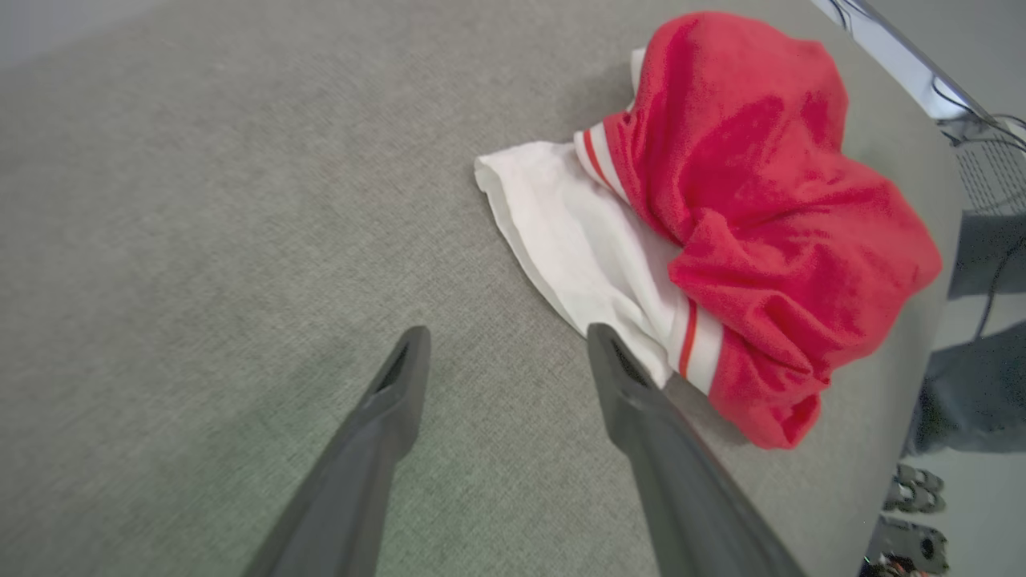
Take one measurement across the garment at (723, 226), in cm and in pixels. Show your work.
Actual size ≈ 14.0 cm
Edges: (633, 102), (830, 374)
Size in pixels = √((830 - 633)² + (374 - 102)²) = 336 px
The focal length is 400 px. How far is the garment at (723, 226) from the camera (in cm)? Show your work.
Depth = focal length · actual size / size in pixels = 400 · 14.0 / 336 = 16.7 cm
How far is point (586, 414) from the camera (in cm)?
16.7
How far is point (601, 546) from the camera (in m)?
0.15
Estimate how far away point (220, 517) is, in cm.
12.3
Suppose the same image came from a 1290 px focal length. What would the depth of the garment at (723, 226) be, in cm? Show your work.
Depth = focal length · actual size / size in pixels = 1290 · 14.0 / 336 = 53.8 cm
